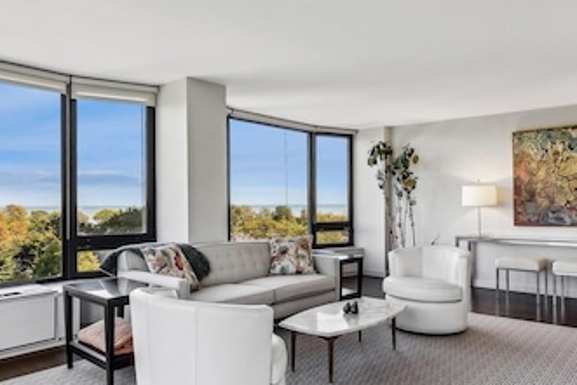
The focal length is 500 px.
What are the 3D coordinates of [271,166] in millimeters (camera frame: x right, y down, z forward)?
(-259, -366, 7142)

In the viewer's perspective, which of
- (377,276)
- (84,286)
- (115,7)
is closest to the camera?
(115,7)

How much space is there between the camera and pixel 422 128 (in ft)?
25.6

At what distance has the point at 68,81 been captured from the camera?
4.78m

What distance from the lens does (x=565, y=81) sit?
17.0ft

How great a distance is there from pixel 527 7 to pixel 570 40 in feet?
3.02

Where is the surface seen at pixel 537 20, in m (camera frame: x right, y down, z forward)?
(1.67, -1.15, 3.45)

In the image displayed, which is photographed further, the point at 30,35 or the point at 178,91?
the point at 178,91

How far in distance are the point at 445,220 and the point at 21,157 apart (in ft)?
18.7

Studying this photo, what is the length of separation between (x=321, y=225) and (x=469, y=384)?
457 cm

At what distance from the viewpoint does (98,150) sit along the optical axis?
5.07m

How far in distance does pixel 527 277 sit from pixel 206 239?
4360 mm

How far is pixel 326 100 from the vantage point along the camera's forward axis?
5972mm

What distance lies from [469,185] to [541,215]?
100 centimetres

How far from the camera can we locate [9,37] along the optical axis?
12.1 feet

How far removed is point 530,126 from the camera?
6728 millimetres

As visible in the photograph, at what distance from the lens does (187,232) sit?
16.4 feet

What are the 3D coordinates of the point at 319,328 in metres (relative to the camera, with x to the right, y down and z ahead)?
(0.21, 0.96, 3.50)

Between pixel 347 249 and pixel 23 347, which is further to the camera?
pixel 347 249

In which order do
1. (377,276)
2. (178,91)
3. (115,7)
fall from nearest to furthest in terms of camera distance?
(115,7), (178,91), (377,276)

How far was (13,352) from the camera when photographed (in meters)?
4.00

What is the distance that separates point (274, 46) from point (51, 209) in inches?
104

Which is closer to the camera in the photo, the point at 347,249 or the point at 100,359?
the point at 100,359
